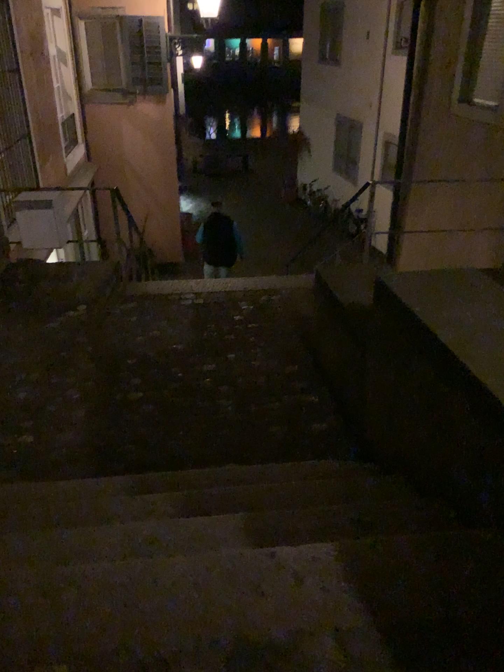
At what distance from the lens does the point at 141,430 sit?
3.16 metres

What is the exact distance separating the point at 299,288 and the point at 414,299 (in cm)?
266

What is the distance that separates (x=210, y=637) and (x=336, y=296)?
2195 millimetres

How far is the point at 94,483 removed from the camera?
8.05ft

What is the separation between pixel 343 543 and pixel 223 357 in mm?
2283

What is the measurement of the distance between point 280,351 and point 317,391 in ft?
1.73

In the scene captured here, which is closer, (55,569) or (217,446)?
(55,569)

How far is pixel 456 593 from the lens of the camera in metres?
1.50

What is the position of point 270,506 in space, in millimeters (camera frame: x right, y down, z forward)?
(73, 665, 2078)

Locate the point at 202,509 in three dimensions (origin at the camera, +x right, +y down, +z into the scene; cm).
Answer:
(-18, 68, 209)

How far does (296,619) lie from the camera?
1.43m

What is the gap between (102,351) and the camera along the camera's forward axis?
13.0 ft

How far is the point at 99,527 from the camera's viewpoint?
197 centimetres

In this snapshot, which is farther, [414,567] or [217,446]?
[217,446]

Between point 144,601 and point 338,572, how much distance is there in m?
0.54

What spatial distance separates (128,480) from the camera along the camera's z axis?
2.49 meters

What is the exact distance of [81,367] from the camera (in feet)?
12.3

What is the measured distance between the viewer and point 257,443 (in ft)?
9.93

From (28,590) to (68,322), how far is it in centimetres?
307

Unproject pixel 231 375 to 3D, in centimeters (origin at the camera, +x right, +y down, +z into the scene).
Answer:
(-13, 31, 365)
